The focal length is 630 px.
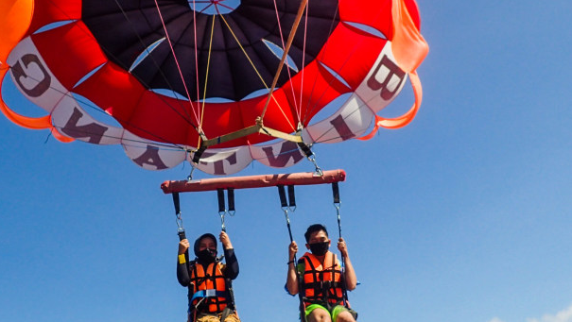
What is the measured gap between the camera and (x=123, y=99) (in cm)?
864

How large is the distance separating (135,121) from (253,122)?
1633mm

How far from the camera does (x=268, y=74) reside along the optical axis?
8948mm

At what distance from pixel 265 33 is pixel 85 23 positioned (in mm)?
2333

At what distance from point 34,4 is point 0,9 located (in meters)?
0.48

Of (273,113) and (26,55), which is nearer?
(26,55)

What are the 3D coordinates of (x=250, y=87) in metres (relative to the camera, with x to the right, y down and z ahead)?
(-0.52, -1.06, 9.12)

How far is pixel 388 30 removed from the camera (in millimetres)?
8080

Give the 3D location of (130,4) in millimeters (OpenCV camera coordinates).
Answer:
(-1974, -1986, 7996)

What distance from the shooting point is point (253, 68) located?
885cm

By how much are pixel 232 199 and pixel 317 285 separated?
1.35 metres

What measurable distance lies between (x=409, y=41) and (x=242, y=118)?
2711 mm

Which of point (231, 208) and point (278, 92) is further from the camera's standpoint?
point (278, 92)

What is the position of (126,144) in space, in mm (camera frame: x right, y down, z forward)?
(-2216, -238, 8833)

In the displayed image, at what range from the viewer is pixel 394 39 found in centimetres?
785

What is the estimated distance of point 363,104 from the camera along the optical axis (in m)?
8.68

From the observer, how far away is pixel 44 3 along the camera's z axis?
7517mm

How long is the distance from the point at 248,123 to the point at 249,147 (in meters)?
0.36

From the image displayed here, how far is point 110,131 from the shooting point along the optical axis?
335 inches

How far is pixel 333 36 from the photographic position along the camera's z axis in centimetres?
859

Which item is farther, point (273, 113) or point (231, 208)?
point (273, 113)
